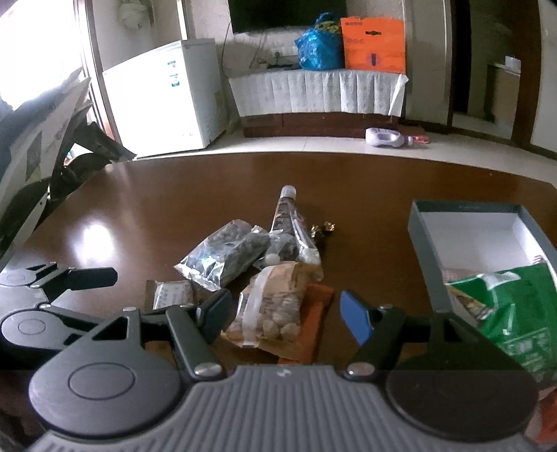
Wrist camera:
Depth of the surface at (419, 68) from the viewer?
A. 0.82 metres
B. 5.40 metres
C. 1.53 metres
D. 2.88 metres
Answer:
C
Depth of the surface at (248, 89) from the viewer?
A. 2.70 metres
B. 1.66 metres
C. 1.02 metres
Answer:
B
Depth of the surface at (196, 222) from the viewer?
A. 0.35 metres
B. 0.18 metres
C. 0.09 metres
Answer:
A
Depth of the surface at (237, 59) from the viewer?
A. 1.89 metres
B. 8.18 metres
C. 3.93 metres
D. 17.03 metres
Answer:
A
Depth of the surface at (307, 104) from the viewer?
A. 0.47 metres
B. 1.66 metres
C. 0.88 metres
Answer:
B
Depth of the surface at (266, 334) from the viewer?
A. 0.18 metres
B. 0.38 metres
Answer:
A
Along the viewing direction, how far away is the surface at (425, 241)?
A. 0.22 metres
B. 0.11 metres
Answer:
A
